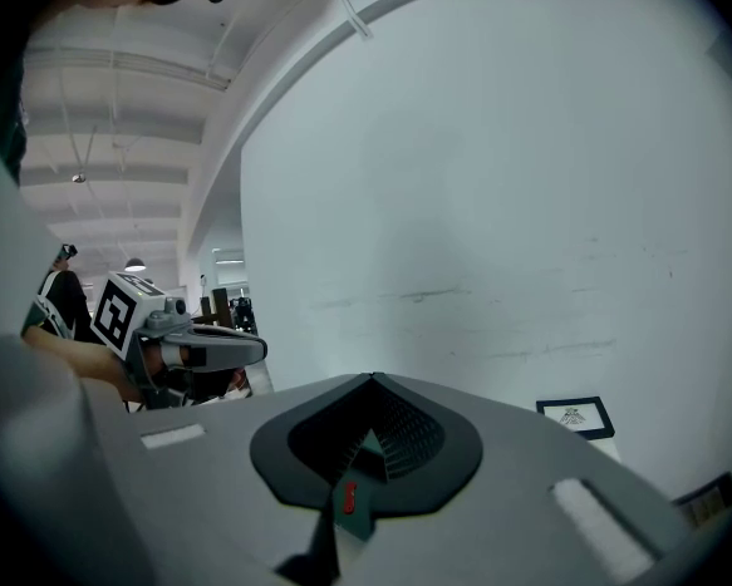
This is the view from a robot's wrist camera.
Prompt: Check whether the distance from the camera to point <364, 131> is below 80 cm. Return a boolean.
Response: true

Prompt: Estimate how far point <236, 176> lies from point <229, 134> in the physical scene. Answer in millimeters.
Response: 357 mm

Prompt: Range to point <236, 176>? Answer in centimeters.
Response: 124.7 cm

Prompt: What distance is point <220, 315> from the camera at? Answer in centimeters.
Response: 171.8 cm

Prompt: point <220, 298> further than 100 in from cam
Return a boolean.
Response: false

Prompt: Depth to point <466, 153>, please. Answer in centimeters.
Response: 30.1 cm

